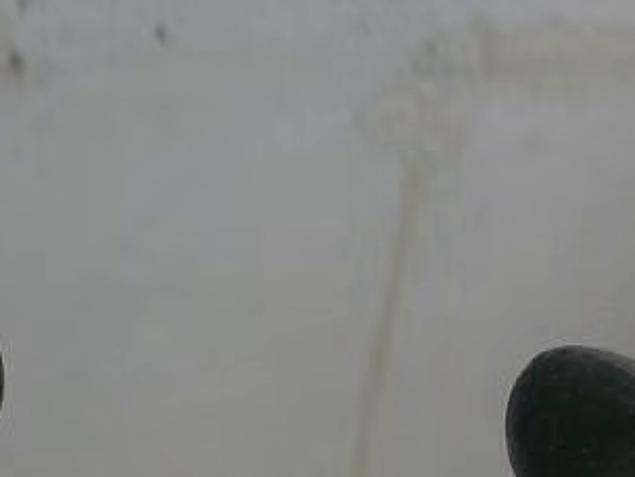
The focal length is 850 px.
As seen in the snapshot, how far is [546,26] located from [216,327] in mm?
202

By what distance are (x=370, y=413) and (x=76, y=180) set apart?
0.21 m

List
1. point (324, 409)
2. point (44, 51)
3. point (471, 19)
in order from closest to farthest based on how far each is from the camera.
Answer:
point (44, 51), point (471, 19), point (324, 409)

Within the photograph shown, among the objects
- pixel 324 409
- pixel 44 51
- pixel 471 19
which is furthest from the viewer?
pixel 324 409

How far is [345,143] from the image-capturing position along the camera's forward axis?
386mm

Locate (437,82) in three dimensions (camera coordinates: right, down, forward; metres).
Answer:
(0.052, -0.068, 0.394)

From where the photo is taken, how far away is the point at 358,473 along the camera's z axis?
1.564ft

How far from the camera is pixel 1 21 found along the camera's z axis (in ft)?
0.97

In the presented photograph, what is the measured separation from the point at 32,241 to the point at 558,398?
10.95 inches

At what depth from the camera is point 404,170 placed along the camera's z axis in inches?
16.02

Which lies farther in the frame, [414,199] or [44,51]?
[414,199]

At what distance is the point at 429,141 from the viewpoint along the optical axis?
40.6cm

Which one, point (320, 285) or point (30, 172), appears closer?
point (30, 172)

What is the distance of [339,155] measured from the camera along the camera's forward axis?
387 millimetres

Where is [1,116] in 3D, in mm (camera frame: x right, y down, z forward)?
(-118, -46, 310)

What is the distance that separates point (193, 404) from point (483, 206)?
6.86 inches

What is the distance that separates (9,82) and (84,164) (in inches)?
1.72

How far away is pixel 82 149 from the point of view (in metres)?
0.33

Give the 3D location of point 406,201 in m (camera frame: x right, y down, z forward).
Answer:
(0.041, -0.016, 0.415)

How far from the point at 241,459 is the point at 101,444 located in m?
0.08

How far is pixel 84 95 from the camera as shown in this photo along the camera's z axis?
1.058ft

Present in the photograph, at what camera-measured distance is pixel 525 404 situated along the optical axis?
0.10 metres
